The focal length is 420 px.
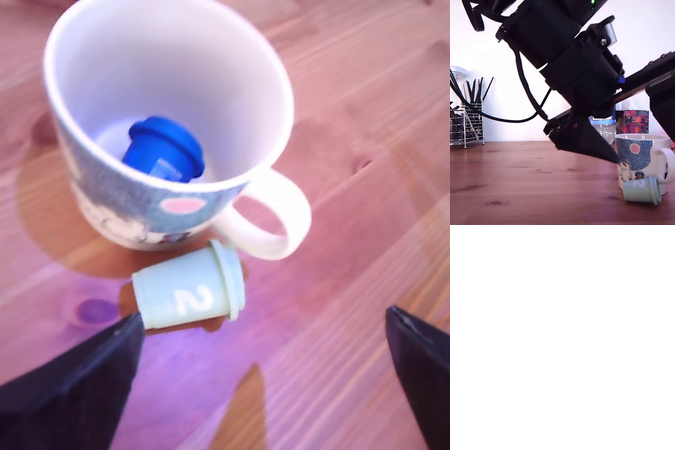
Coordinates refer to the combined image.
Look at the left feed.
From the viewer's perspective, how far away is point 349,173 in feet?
0.836

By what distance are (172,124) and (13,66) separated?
96 mm

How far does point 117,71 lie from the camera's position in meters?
0.179

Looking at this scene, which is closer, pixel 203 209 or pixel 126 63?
pixel 203 209

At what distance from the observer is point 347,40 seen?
11.78 inches

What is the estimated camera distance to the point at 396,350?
11.6 centimetres

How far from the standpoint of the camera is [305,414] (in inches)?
7.63

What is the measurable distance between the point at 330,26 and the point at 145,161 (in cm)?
20.0

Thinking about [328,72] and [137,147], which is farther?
[328,72]

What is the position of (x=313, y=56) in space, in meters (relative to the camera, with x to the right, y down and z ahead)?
(0.059, -0.113, 0.283)

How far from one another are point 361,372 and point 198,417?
85 mm

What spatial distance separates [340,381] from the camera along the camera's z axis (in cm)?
20.4

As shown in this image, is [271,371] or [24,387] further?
[271,371]

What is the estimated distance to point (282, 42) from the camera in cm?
27.9

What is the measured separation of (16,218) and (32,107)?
0.058 metres

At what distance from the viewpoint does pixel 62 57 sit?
140 millimetres

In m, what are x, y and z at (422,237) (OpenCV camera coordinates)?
(0.120, 0.008, 0.253)

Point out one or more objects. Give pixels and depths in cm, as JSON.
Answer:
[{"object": "pale mint green capsule", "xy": [192, 294], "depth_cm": 17.2}, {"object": "cream coffee cup", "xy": [181, 75], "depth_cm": 18.7}, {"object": "dark blue capsule", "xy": [163, 151], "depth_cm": 17.7}]
